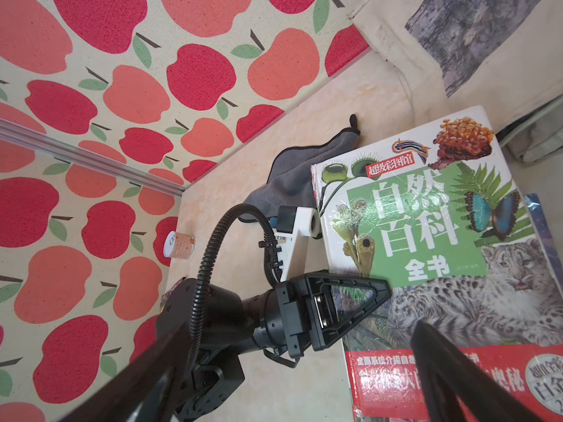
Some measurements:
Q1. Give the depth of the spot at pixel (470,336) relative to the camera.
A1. 18.6 centimeters, roughly.

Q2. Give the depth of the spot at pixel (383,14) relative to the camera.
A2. 37.1 centimeters, roughly.

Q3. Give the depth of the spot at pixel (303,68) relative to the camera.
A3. 55.1 centimeters, roughly.

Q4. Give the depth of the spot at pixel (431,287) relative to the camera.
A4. 20.5 centimeters, roughly.

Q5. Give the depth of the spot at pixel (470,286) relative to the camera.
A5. 19.0 centimeters, roughly.

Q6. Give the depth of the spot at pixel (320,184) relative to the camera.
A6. 26.8 centimeters, roughly.

